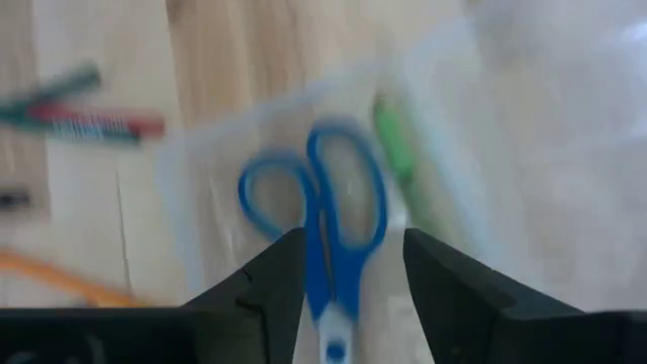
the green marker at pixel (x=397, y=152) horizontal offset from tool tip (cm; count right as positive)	3
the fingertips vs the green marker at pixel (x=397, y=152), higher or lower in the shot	lower
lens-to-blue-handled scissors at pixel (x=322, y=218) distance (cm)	18
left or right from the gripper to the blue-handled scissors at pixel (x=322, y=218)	left
